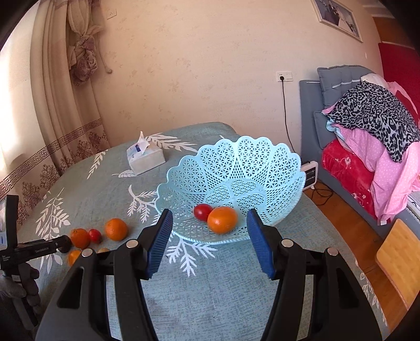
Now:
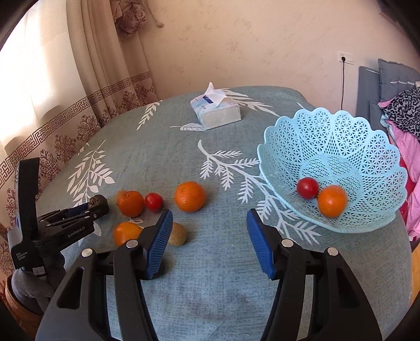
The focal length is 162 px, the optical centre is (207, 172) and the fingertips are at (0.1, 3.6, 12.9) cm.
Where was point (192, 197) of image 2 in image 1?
[115, 229]
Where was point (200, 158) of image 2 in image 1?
[129, 200]
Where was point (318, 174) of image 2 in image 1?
[220, 198]
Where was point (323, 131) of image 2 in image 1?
[227, 160]
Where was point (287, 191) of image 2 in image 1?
[185, 218]
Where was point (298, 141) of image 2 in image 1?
[203, 174]
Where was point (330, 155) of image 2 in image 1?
[235, 179]
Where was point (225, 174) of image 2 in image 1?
[144, 210]
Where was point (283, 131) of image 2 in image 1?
[187, 168]
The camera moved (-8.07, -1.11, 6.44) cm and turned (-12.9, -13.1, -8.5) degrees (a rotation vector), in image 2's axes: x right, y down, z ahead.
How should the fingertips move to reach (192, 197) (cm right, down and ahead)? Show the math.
In image 1: (115, 229)
Lens distortion: too large to triangulate
Estimated depth: about 18.9 cm
Right of the camera = (x - centre x) * depth / focal length = (192 - 207) * 18.9 / 162 = -1.8 cm
Down from the camera = (y - centre y) * depth / focal length = (197 - 172) * 18.9 / 162 = 2.9 cm
From the fingertips = (right, down, depth) - fingertips = (-1.8, 2.9, 18.9) - (0.1, 3.6, 12.9) = (-1.9, -0.7, 6.0) cm
Would the fingertips close on that exact spot? no
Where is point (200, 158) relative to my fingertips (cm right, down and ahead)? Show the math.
In image 1: (129, 200)
Lens distortion: too large to triangulate
Estimated depth: about 28.1 cm
Right of the camera: about -1.4 cm
Down from the camera: about -2.3 cm
From the fingertips = (right, down, depth) - fingertips = (-1.4, -2.3, 28.1) - (0.1, 3.6, 12.9) = (-1.5, -5.9, 15.2) cm
Would the fingertips close on that exact spot? no
